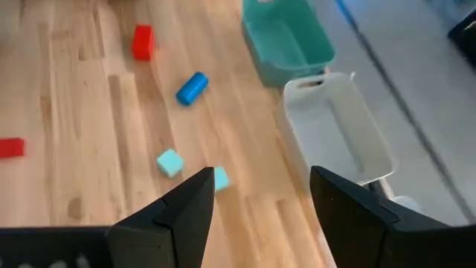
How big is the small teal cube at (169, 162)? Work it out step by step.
Real size ≈ 3.5 cm
Opposite edges: (163, 154), (178, 172)
Size in pixels = √((178 - 163)² + (172 - 154)²) = 23 px
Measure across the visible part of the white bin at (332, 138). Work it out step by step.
Real size ≈ 15.4 cm
Opposite edges: (287, 148), (370, 115)
Size in pixels = √((370 - 287)² + (148 - 115)²) = 89 px
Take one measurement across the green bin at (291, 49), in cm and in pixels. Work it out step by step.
Real size ≈ 15.0 cm
Opposite edges: (249, 47), (318, 23)
Size in pixels = √((318 - 249)² + (47 - 23)²) = 73 px
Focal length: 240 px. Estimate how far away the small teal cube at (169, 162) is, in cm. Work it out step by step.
Depth = focal length · real size / size in pixels = 240 · 3.5 / 23 = 36.5 cm
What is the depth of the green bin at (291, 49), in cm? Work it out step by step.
Depth = focal length · real size / size in pixels = 240 · 15.0 / 73 = 49.3 cm
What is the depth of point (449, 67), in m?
2.046
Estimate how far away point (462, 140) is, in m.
1.754
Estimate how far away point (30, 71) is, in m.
0.401
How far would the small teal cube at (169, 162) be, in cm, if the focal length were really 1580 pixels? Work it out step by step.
Depth = focal length · real size / size in pixels = 1580 · 3.5 / 23 = 240.4 cm
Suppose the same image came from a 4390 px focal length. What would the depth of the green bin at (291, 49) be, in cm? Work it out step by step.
Depth = focal length · real size / size in pixels = 4390 · 15.0 / 73 = 902.1 cm
